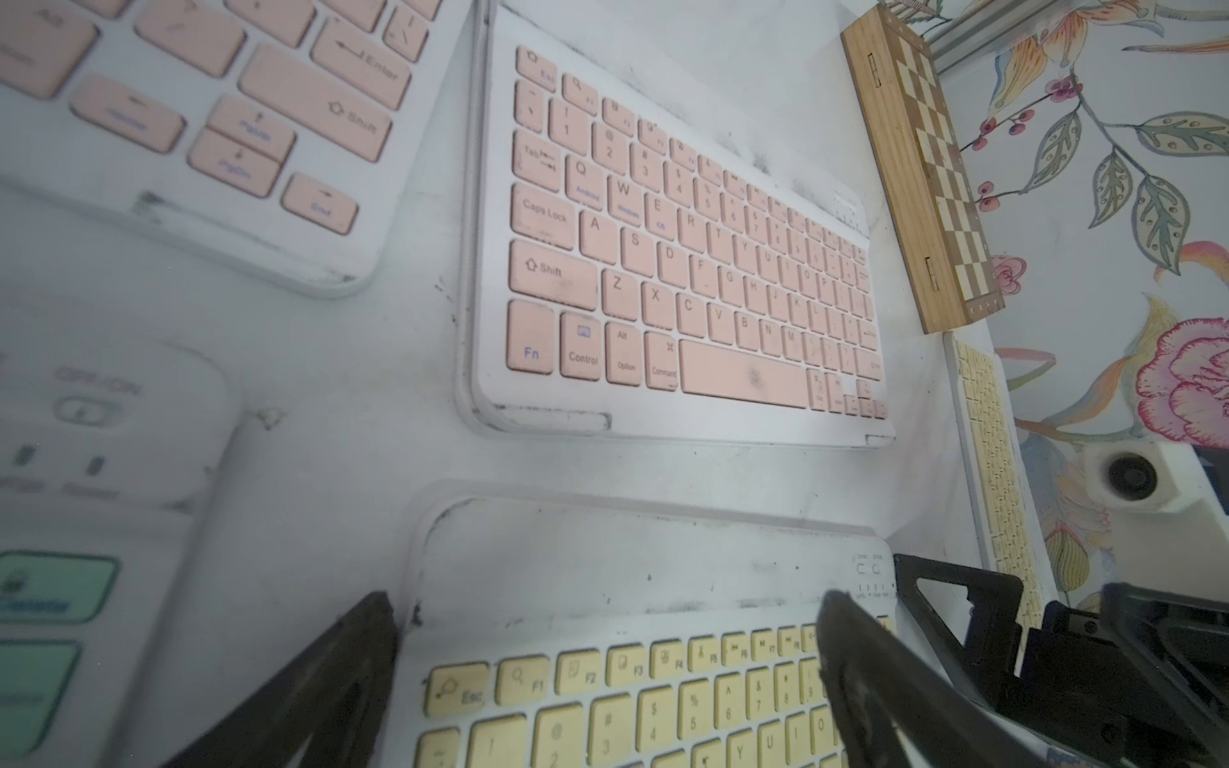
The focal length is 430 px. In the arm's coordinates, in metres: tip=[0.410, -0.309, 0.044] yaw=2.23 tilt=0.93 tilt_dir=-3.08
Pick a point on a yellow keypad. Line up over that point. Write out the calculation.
Yellow keypad: pixel (454, 683)
Where the gripper would land: (557, 599)
Error right in the image: about -0.025 m
Error up in the image: about -0.014 m
Image right, in the arm's axes = (cos(yaw), sin(yaw)) = (cos(2.23), sin(2.23)) = (-0.612, 0.790)
Image up, in the arm's axes = (-sin(yaw), cos(yaw)) = (-0.790, -0.612)
Move = error right * image right + error up * image up = -0.025 * (-0.612, 0.790) + (-0.014) * (-0.790, -0.612) = (0.026, -0.011) m
New position = tip + move = (0.410, -0.309) + (0.026, -0.011) = (0.436, -0.320) m
Distance to move = sqrt(0.026^2 + (-0.011)^2) = 0.028 m
Lined up already (within 0.02 m)? 0.028 >= 0.02, so no
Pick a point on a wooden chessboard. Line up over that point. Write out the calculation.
Wooden chessboard: pixel (957, 294)
Where the gripper would land: (557, 599)
Error right in the image: about 0.320 m
Error up in the image: about 0.158 m
Image right, in the arm's axes = (cos(yaw), sin(yaw)) = (cos(2.23), sin(2.23)) = (-0.612, 0.790)
Image up, in the arm's axes = (-sin(yaw), cos(yaw)) = (-0.790, -0.612)
Move = error right * image right + error up * image up = 0.320 * (-0.612, 0.790) + 0.158 * (-0.790, -0.612) = (-0.321, 0.156) m
New position = tip + move = (0.410, -0.309) + (-0.321, 0.156) = (0.089, -0.153) m
Distance to move = sqrt((-0.321)^2 + 0.156^2) = 0.357 m
Lined up already (within 0.02 m)? 0.357 >= 0.02, so no
